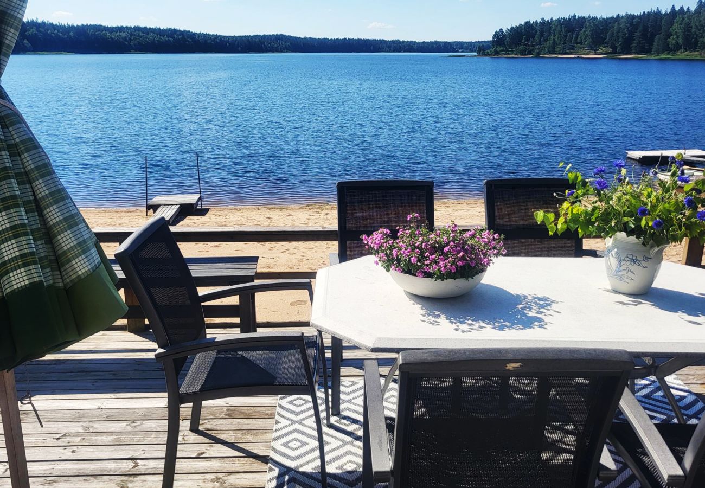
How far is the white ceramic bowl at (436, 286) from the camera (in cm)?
198.8
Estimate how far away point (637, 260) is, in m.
2.008
